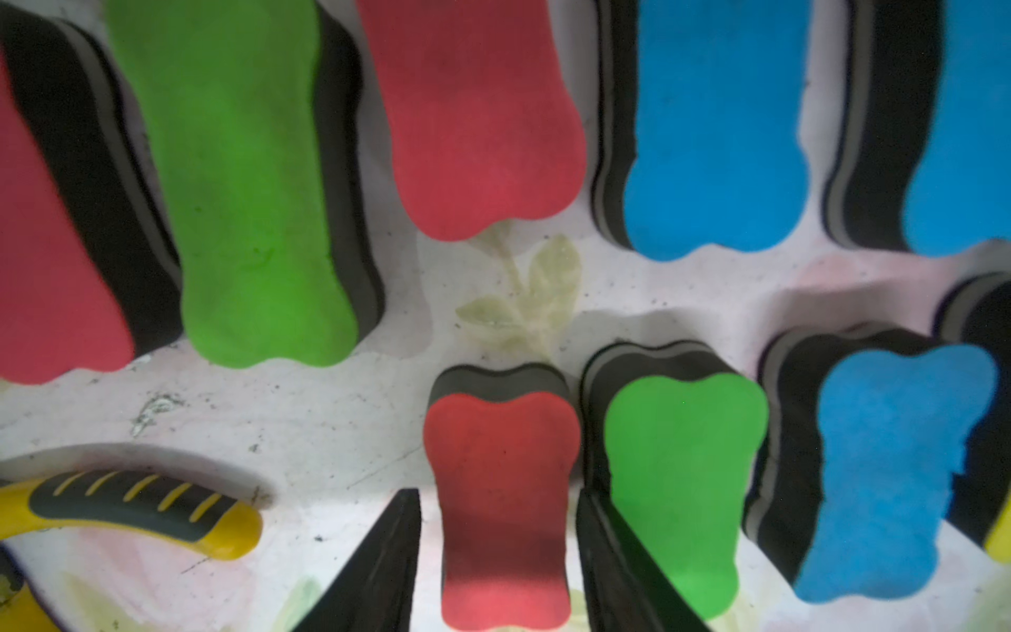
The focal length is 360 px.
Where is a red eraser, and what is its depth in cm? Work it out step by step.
Position in the image: (501, 437)
Edges: (438, 497), (568, 496)
Apparent size = √((568 - 438)² + (497 - 496)²) = 130 px
Physical size ≈ 3.3 cm
Depth = focal length × physical size / apparent size = 360 × 3.3 / 130 = 9.1 cm
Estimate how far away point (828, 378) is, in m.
0.083
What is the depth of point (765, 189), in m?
0.069
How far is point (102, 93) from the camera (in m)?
0.077
